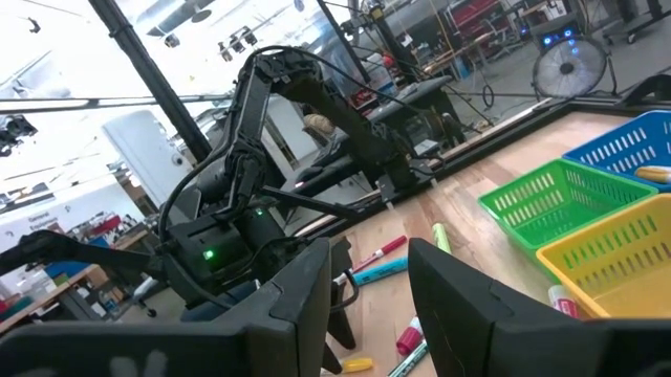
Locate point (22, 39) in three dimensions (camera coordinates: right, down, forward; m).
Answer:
(-2.919, -1.414, 3.151)

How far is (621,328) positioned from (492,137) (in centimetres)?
78.5

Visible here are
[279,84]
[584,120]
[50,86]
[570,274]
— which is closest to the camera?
[570,274]

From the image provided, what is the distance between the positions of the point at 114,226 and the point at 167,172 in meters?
0.997

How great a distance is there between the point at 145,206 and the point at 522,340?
4.569m

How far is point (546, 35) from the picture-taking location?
3945 mm

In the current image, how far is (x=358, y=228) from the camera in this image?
744 millimetres

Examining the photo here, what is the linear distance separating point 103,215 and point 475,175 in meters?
4.385

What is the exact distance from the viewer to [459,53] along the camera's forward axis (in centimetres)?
420.4

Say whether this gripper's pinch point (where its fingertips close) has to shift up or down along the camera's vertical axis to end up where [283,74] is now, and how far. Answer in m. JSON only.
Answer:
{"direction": "up", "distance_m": 0.195}

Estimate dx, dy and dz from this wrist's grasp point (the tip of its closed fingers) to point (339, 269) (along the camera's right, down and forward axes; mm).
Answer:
(-8, 70, 276)

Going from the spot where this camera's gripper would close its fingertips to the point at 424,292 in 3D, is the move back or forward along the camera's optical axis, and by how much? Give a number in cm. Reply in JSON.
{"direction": "back", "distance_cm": 1.9}

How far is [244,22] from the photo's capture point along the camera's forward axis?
12.756 ft

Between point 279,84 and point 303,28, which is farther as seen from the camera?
point 303,28

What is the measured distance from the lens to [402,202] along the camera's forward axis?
0.738 meters

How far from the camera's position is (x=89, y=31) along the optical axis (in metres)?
3.354

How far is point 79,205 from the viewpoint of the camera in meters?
3.808

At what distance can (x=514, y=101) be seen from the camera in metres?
3.675

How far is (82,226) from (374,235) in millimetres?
4308

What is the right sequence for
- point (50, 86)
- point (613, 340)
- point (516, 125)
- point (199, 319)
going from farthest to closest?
point (50, 86) → point (516, 125) → point (199, 319) → point (613, 340)

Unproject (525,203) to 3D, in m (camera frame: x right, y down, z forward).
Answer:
(0.239, 0.016, 0.431)

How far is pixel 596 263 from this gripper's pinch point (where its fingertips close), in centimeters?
27.3

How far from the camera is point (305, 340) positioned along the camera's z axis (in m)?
0.066

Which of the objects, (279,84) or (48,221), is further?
(48,221)

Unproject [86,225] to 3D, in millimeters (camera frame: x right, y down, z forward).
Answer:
(-2824, 386, 3812)

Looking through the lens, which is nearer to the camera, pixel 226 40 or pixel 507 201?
pixel 507 201

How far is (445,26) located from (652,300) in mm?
4551
